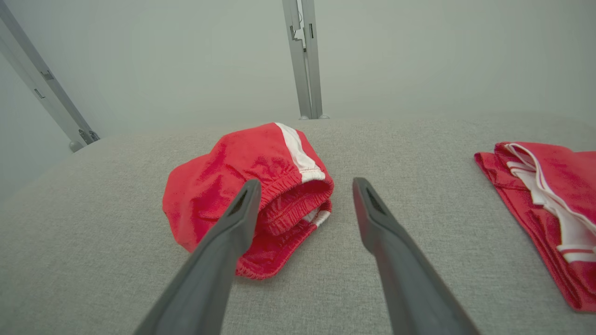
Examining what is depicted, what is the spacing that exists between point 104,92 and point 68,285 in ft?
3.020

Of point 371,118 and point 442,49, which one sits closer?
point 371,118

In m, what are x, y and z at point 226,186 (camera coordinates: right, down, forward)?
(-0.063, 0.018, 0.203)

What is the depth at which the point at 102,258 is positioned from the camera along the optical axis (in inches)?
9.88

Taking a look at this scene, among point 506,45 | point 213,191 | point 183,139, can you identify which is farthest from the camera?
point 506,45

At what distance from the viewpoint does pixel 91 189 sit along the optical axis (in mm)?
361

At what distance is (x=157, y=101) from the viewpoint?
2.781 ft

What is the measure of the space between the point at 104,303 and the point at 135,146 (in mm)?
336

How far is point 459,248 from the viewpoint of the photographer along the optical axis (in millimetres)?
202

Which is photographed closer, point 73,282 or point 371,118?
point 73,282

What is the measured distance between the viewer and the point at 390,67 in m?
0.628

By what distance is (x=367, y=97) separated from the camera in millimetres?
692

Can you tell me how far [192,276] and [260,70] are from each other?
28.60 inches

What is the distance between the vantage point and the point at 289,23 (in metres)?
0.612

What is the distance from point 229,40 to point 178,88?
27.2 centimetres

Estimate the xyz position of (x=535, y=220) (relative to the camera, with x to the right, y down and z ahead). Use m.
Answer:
(0.223, 0.051, 0.207)

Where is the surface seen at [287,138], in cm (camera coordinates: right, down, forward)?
(-1.1, -3.1, 24.8)

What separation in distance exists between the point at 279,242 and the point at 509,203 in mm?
237

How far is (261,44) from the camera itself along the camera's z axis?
65.8 centimetres

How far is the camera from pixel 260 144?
22.8 centimetres

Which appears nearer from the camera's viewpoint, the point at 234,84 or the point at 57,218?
the point at 57,218

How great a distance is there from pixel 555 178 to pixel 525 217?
57 millimetres

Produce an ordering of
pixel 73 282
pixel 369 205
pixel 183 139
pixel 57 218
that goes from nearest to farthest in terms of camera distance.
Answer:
1. pixel 369 205
2. pixel 73 282
3. pixel 57 218
4. pixel 183 139
